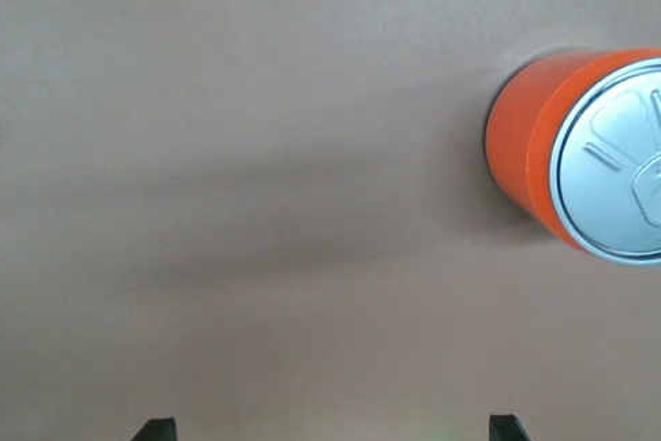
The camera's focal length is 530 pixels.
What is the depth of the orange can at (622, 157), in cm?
41.9
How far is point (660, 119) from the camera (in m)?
0.396
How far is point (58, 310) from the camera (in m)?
0.667
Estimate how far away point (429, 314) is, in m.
0.667
